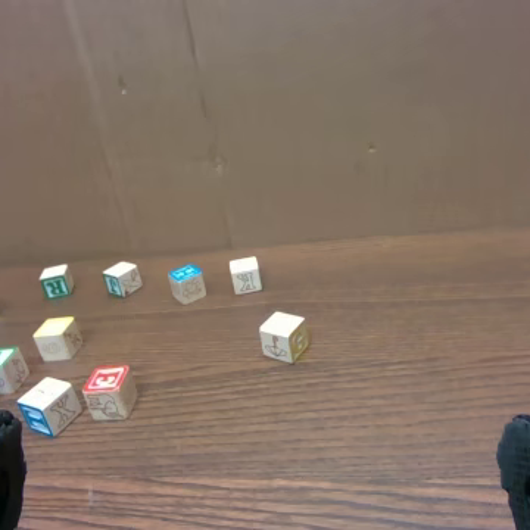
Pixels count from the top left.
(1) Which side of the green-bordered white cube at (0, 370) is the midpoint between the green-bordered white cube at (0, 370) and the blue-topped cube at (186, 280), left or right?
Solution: right
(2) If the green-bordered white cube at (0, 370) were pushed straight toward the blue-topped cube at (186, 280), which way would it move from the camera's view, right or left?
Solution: right
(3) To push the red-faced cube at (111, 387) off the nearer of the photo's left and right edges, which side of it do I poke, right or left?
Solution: right
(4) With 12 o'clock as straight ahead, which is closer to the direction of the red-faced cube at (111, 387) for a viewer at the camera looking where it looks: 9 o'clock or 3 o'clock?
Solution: 9 o'clock
